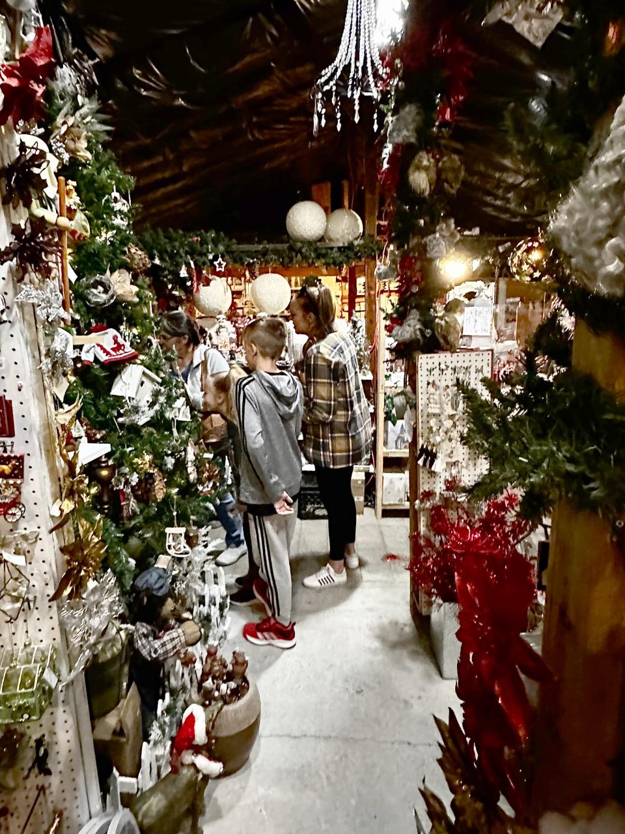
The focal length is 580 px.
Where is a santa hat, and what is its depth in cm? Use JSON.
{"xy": [191, 730], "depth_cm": 174.8}
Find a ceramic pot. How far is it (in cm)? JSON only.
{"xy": [237, 732], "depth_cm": 186.2}
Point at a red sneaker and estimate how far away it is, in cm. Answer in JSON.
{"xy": [270, 634], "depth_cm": 251.4}
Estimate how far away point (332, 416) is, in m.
2.791
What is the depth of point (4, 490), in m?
1.319
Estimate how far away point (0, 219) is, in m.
1.238
